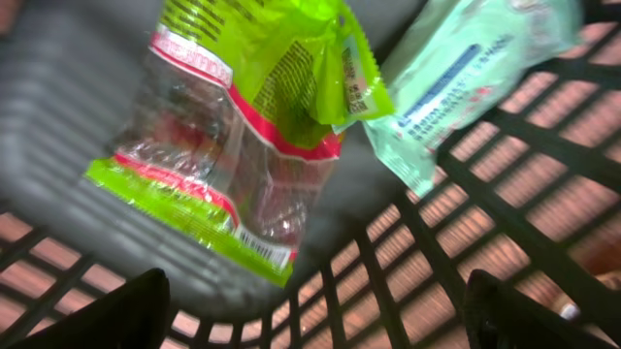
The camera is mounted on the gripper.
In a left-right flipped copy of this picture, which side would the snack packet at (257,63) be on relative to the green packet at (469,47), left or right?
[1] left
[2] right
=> 2
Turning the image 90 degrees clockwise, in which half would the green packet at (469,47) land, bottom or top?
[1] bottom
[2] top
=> 1
